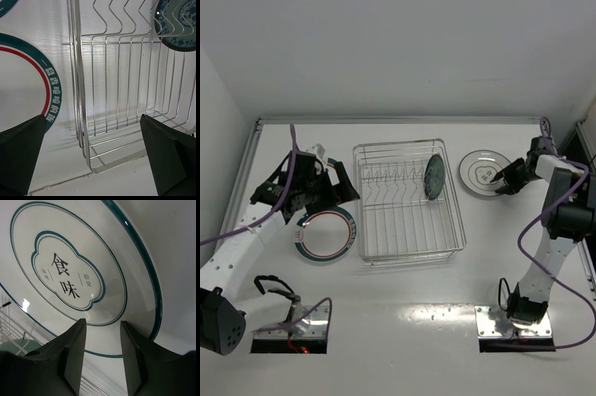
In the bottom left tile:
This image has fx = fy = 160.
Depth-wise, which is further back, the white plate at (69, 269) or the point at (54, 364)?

the white plate at (69, 269)

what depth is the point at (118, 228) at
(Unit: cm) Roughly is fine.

10 centimetres

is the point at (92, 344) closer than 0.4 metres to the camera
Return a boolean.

true

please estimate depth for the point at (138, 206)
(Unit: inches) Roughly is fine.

3 inches

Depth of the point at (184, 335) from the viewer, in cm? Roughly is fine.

13 centimetres

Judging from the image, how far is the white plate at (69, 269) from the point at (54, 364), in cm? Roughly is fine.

10 centimetres

